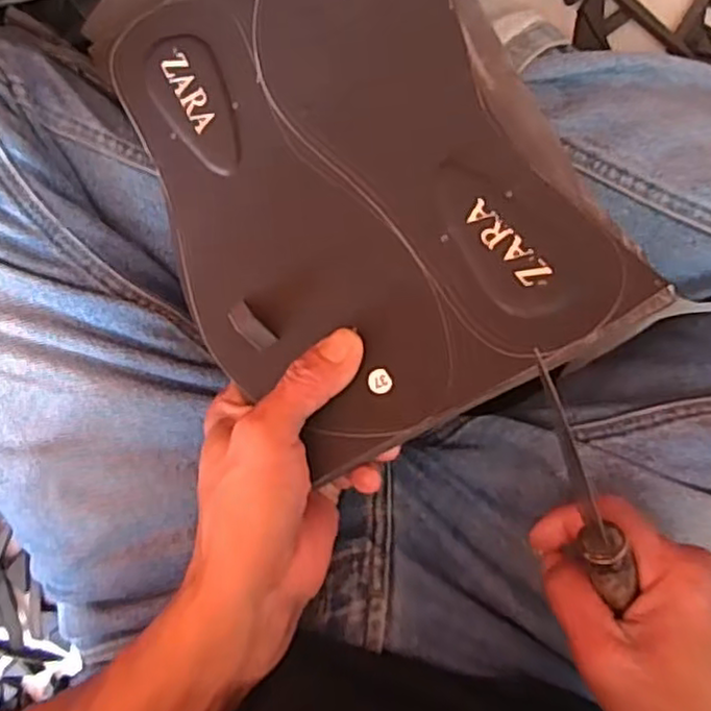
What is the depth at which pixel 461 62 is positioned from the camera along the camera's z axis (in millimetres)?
325

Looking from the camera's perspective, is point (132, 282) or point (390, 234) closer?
point (390, 234)

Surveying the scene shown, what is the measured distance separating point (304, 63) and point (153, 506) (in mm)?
245

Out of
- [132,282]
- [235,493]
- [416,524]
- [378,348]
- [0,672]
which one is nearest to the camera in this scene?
[235,493]

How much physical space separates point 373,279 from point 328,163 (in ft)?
0.205

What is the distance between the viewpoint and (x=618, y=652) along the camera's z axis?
1.022ft

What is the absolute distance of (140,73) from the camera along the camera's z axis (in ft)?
1.090

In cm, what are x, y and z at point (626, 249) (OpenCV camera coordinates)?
(11.4, -4.7, 30.5)

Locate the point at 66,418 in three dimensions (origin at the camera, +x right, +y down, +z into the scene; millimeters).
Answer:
(-152, 32, 353)

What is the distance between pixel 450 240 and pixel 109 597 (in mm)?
263

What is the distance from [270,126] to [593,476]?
246 mm

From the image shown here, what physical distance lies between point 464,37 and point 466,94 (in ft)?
0.098

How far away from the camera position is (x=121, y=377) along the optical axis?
0.351 meters

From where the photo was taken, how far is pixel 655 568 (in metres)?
0.314

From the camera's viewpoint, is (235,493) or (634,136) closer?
(235,493)

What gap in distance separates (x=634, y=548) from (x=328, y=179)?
0.688 ft

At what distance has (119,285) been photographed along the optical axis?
0.342m

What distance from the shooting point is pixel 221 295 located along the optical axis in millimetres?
321

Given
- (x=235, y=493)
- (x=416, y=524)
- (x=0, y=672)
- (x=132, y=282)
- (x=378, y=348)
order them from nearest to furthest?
(x=235, y=493) < (x=378, y=348) < (x=132, y=282) < (x=416, y=524) < (x=0, y=672)

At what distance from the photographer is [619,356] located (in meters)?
0.412

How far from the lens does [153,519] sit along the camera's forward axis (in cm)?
37.4

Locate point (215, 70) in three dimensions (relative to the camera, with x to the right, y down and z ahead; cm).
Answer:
(-7.2, -14.7, 33.2)

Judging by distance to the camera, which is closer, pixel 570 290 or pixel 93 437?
pixel 570 290
